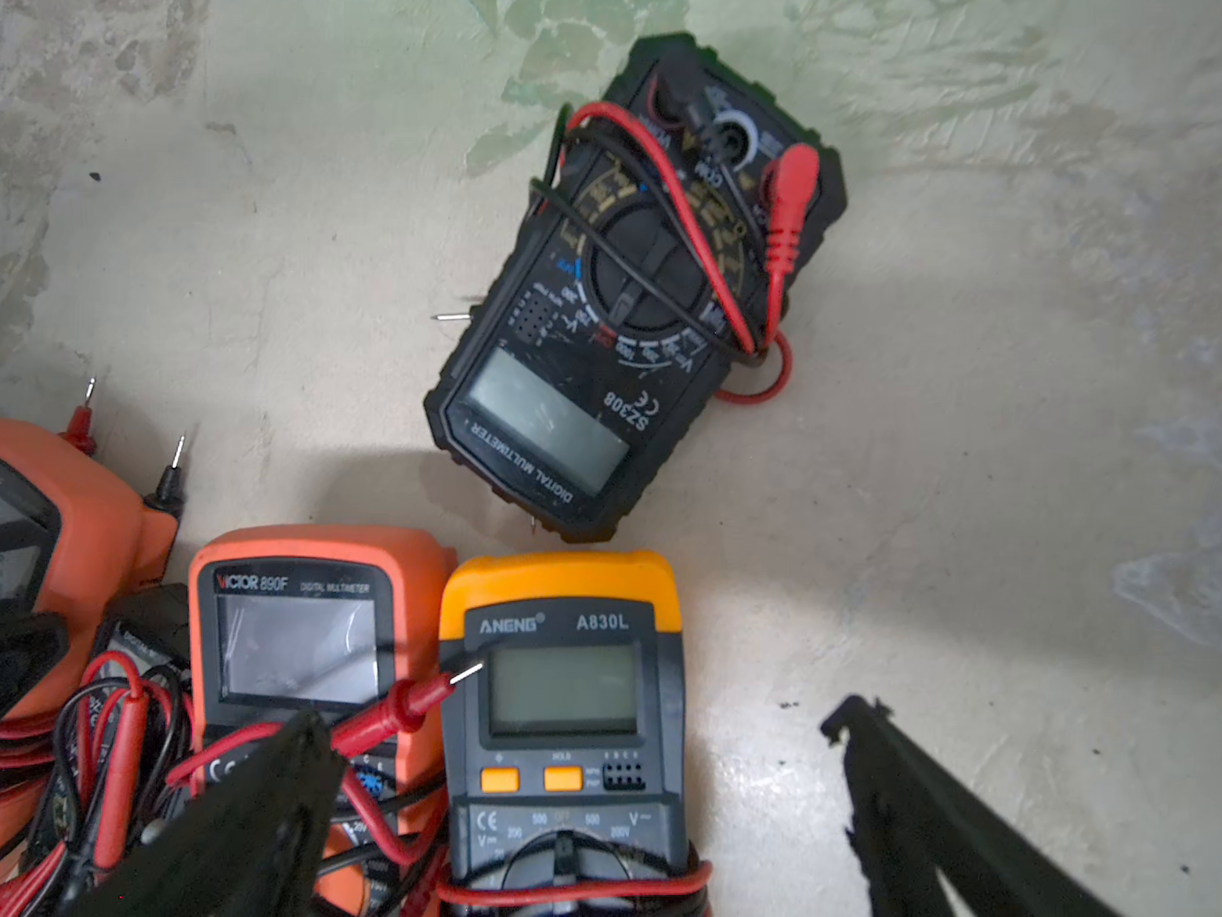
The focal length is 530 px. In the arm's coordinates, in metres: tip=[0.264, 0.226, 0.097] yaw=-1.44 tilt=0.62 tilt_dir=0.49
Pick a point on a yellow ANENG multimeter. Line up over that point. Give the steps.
Yellow ANENG multimeter: at (563, 694)
Where the gripper would land: (634, 664)
Error right in the image ≈ -0.019 m
Error up in the image ≈ -0.009 m
Image right, in the arm's axes = (cos(yaw), sin(yaw)) = (cos(-1.44), sin(-1.44)) = (0.130, -0.991)
Image up, in the arm's axes = (-sin(yaw), cos(yaw)) = (0.991, 0.130)
Move = error right * image right + error up * image up = -0.019 * (0.130, -0.991) + (-0.009) * (0.991, 0.130) = (-0.011, 0.018) m
Goal = tip + move = (0.264, 0.226) + (-0.011, 0.018) = (0.253, 0.244) m
Length of the move = sqrt((-0.011)^2 + 0.018^2) = 0.021 m
Lined up before moving (within 0.02 m)? 0.021 >= 0.02, so no
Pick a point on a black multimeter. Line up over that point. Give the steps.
Black multimeter: at (635, 302)
Where the gripper would land: (634, 664)
Error right in the image ≈ 0.004 m
Error up in the image ≈ 0.089 m
Image right, in the arm's axes = (cos(yaw), sin(yaw)) = (cos(-1.44), sin(-1.44)) = (0.130, -0.991)
Image up, in the arm's axes = (-sin(yaw), cos(yaw)) = (0.991, 0.130)
Move = error right * image right + error up * image up = 0.004 * (0.130, -0.991) + 0.089 * (0.991, 0.130) = (0.089, 0.008) m
Goal = tip + move = (0.264, 0.226) + (0.089, 0.008) = (0.353, 0.234) m
Length of the move = sqrt(0.089^2 + 0.008^2) = 0.089 m
Lined up before moving (within 0.02 m)? 0.089 >= 0.02, so no
